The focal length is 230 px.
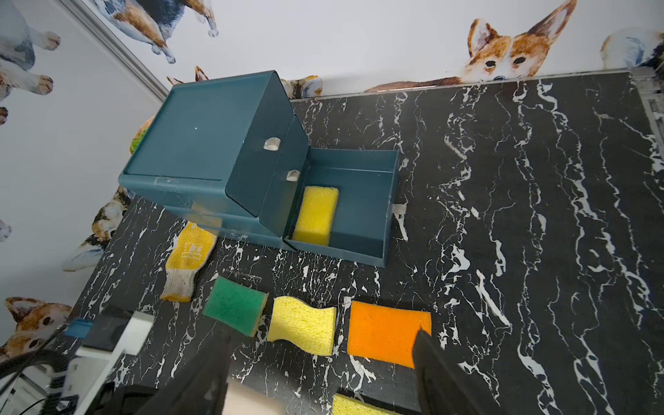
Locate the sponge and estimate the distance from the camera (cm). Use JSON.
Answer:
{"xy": [317, 211], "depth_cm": 45.1}

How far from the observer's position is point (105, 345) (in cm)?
20.9

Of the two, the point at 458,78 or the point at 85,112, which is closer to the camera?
the point at 458,78

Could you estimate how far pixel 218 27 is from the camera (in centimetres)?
56.6

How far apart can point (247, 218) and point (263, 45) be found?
463mm

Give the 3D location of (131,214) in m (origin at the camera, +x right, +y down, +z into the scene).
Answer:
(-0.544, 0.010, 0.661)

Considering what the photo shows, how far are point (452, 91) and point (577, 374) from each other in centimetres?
47.3

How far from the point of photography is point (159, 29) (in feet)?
1.973

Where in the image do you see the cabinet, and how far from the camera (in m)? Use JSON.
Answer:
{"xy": [194, 136], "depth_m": 0.325}

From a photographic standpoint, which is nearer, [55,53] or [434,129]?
[434,129]

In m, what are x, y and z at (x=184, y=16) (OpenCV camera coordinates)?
(-0.331, -0.436, 0.559)

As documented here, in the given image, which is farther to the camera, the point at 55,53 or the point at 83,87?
the point at 83,87

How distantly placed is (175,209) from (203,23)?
1.500ft

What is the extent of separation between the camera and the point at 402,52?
1.644ft

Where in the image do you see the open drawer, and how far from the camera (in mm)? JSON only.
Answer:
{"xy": [362, 209], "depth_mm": 447}

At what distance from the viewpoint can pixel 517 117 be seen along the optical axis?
0.428m

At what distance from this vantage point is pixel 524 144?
0.405 m

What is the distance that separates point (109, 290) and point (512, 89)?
0.986m

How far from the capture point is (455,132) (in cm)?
45.4

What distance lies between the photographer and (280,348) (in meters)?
0.395
